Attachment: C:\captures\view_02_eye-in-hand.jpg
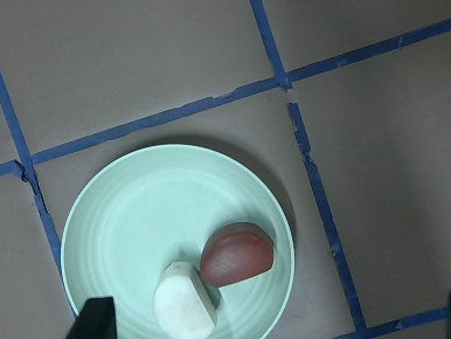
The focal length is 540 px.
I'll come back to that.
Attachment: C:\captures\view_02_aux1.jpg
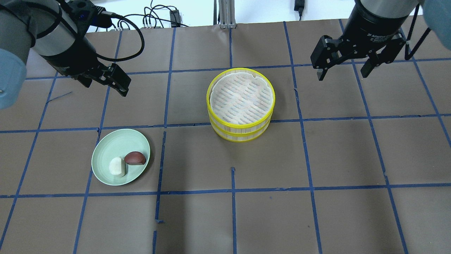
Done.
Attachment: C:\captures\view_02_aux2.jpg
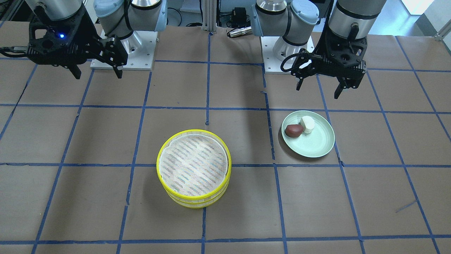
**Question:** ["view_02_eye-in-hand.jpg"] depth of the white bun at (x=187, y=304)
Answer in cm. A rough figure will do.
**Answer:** 45 centimetres

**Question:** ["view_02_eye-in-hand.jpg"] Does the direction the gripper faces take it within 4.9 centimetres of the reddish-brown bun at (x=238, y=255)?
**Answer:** No

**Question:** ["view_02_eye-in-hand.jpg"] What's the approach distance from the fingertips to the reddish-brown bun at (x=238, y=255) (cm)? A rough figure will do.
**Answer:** 28 centimetres

